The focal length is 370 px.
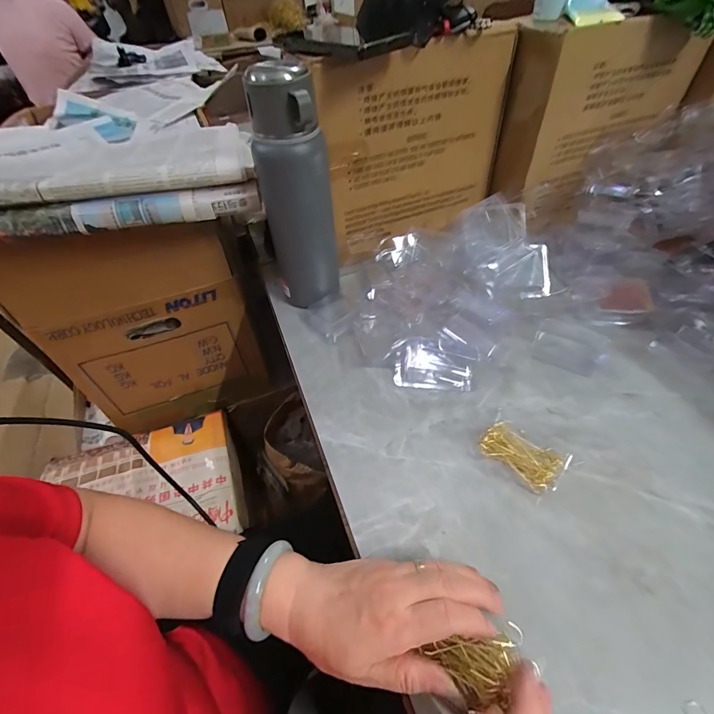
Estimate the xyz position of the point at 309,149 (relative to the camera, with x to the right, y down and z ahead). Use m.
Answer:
(-0.051, -0.225, 0.404)

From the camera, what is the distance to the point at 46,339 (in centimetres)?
59.0

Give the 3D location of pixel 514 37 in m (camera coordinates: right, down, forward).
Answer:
(0.200, -0.407, 0.474)

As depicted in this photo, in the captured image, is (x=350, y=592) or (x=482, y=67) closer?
(x=350, y=592)

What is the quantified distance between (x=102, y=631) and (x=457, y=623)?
8.11 inches

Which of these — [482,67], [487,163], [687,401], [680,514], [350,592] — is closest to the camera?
[350,592]

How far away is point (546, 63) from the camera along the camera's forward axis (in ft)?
1.519

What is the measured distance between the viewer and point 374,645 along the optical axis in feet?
0.781

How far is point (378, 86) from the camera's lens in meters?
0.453

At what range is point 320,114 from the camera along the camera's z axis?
0.460 m

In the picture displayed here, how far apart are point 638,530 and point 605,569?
0.049 meters

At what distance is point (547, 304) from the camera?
49.2 cm

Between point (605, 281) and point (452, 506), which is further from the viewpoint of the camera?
point (605, 281)

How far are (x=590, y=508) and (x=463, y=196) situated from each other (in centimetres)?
49.0

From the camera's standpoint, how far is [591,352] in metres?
0.450

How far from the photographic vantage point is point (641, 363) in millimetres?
438

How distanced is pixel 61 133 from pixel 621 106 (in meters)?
0.941

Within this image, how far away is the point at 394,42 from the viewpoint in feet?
1.301

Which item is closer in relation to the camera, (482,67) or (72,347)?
(482,67)

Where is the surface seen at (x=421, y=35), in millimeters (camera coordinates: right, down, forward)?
(76, -378, 436)

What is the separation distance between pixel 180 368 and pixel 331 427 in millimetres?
449

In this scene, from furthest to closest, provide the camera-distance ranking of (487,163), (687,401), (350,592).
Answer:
1. (487,163)
2. (687,401)
3. (350,592)
